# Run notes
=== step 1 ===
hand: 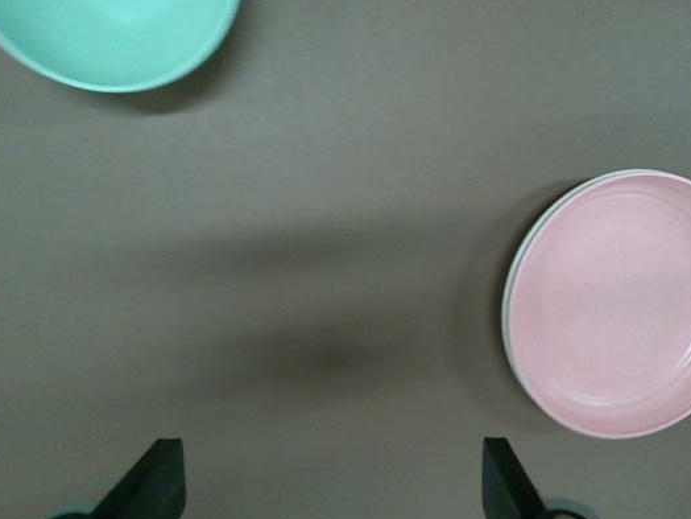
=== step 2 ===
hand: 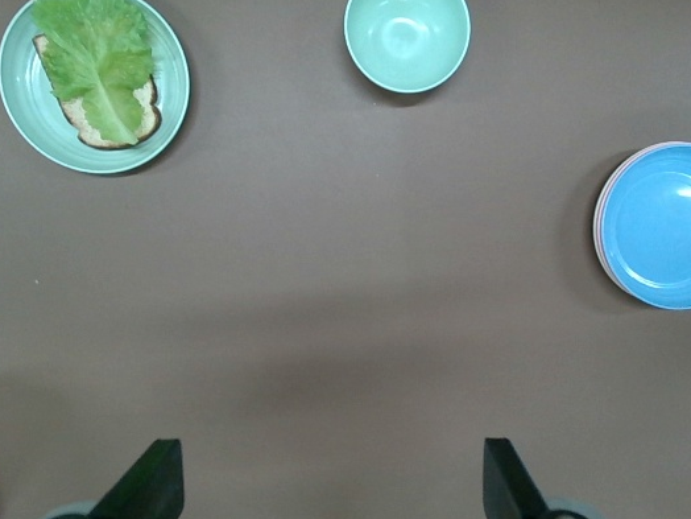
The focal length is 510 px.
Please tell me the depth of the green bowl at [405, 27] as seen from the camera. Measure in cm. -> 57.2 cm
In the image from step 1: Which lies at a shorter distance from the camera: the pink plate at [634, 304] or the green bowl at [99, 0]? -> the green bowl
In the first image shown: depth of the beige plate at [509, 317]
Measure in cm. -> 35.7 cm
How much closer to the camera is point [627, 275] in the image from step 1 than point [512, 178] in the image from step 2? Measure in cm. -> 23.3 cm
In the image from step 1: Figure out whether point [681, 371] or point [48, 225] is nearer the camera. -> point [48, 225]
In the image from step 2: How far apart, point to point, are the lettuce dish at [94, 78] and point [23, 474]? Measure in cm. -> 48.6 cm
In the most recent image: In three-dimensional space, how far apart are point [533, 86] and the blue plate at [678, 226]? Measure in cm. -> 25.3 cm
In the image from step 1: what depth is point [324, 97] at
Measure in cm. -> 33.3 cm
